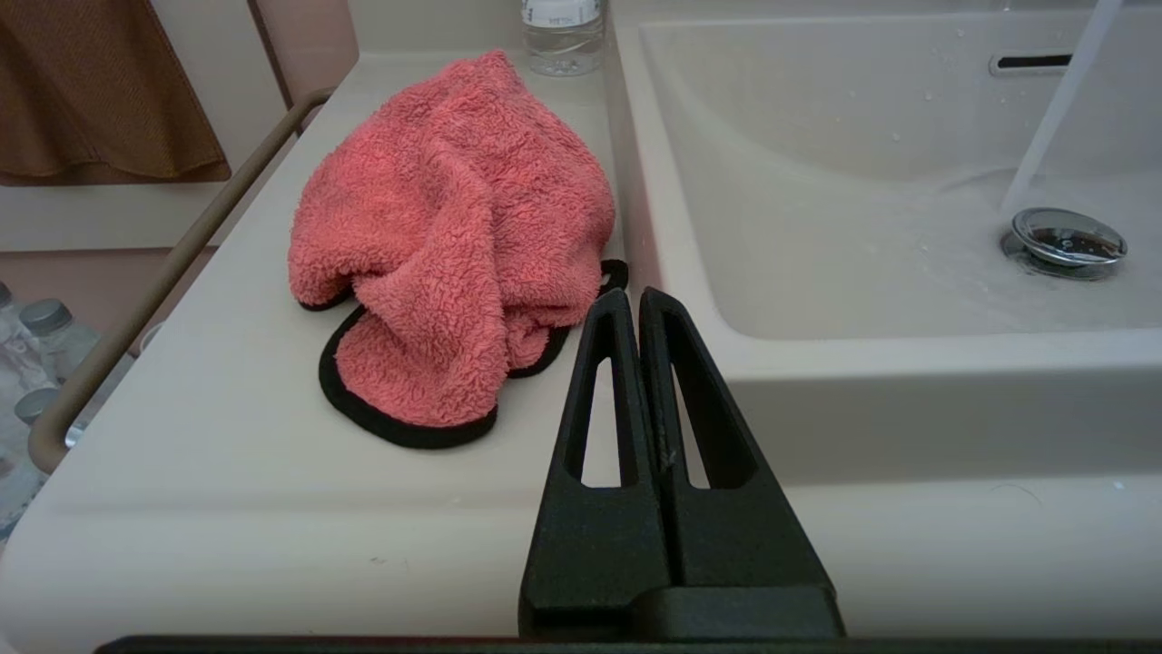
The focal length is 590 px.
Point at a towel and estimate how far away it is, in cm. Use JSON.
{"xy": [454, 228], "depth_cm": 21.0}
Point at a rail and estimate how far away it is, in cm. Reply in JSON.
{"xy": [164, 282], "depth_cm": 32.2}
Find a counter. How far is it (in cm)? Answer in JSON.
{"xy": [228, 473], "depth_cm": 20.8}
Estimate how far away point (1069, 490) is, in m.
0.193
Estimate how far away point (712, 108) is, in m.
0.448
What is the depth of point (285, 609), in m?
0.176
